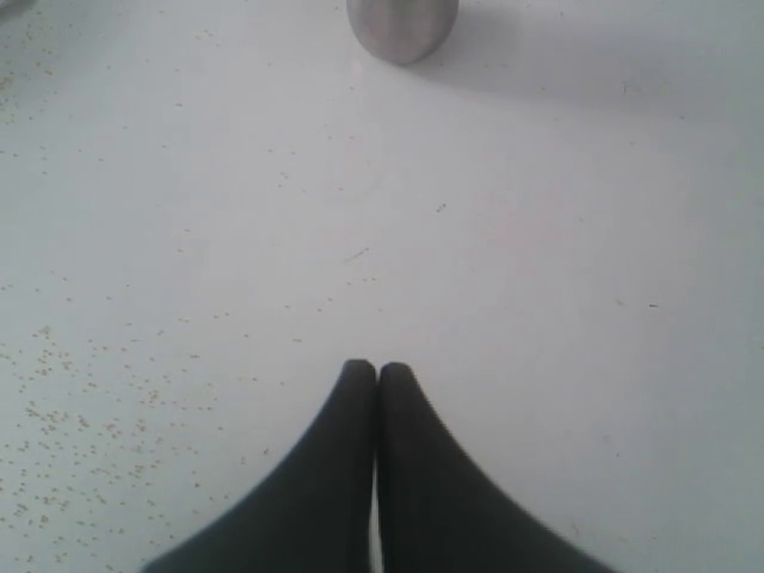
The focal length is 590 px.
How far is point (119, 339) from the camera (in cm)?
34.7
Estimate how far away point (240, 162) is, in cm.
38.7
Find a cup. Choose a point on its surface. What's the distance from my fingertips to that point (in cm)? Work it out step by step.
Where the fingertips would meet: at (377, 418), depth: about 12.0 cm
Cup: at (402, 26), depth: about 37.5 cm
Forward = object depth - fingertip depth = 37.5 - 12.0 = 25.5 cm
Right of the fingertips: about 1.5 cm
Down from the fingertips: about -18.1 cm
Total distance = sqrt(forward^2 + right^2 + down^2) = sqrt(25.5^2 + 1.5^2 + (-18.1)^2) = 31.3 cm
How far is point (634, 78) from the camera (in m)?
0.42
